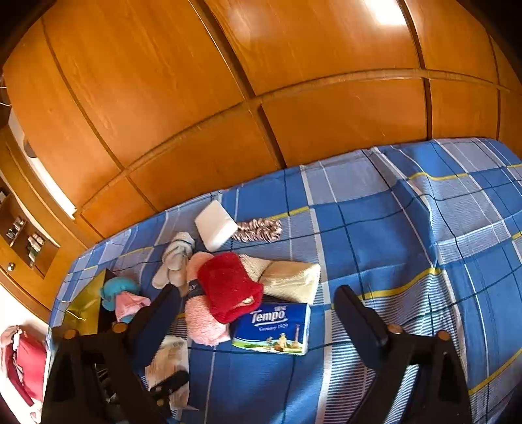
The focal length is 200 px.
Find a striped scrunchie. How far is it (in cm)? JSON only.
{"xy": [258, 230], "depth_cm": 29.2}
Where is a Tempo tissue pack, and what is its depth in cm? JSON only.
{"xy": [274, 326], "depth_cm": 17.6}
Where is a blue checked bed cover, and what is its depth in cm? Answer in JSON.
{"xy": [408, 228], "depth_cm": 20.4}
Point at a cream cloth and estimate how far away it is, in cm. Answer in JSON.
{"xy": [290, 277], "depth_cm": 20.6}
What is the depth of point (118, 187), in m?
0.478
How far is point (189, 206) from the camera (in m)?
0.445
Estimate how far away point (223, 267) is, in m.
0.221
